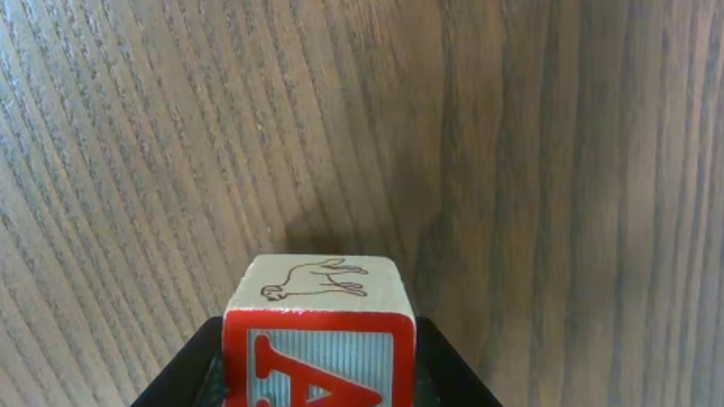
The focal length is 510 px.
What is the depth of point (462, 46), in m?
0.113
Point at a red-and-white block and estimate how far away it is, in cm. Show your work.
Position in the image: (317, 326)
Endpoints: (223, 350), (414, 350)
Apparent span = 414 − 223 = 191 px
Physical span ≈ 2.9 cm
Distance = focal length × physical span / apparent span = 510 × 2.9 / 191 = 7.7 cm
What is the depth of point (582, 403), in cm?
16.3
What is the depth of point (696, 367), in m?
0.170
